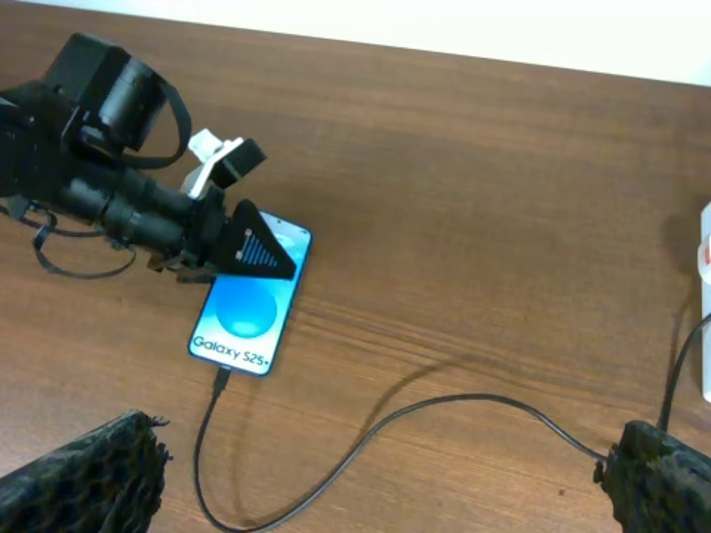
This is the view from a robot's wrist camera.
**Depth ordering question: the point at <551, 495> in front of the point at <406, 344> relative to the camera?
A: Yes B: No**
A

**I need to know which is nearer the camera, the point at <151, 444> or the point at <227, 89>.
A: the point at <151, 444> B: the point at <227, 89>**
A

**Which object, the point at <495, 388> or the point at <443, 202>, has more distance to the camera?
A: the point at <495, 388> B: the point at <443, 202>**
B

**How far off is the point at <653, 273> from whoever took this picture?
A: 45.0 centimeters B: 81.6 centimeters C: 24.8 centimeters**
A

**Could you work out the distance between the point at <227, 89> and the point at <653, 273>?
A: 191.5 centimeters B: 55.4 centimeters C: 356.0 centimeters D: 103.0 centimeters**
B

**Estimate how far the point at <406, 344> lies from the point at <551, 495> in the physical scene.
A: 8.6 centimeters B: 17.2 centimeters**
B

